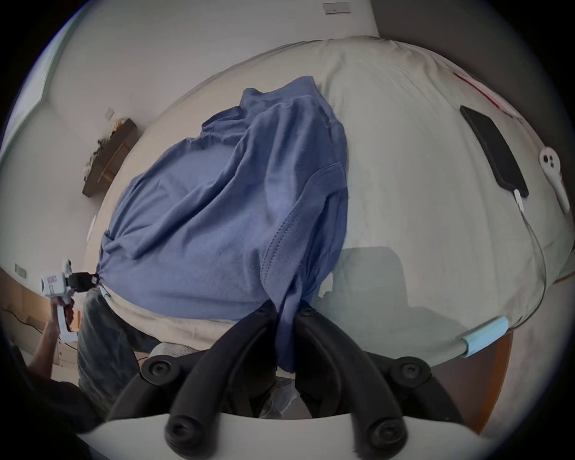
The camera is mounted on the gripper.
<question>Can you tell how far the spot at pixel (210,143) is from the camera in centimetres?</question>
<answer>24.2 cm</answer>
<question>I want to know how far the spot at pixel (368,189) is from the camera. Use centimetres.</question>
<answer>13.7 cm</answer>
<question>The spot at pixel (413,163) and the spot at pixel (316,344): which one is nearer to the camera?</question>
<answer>the spot at pixel (316,344)</answer>
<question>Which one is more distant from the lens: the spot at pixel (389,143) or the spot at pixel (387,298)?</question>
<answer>the spot at pixel (389,143)</answer>
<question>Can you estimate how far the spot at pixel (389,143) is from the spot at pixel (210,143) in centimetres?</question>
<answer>26.1 cm</answer>
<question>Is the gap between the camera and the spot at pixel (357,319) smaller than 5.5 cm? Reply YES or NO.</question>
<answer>NO</answer>
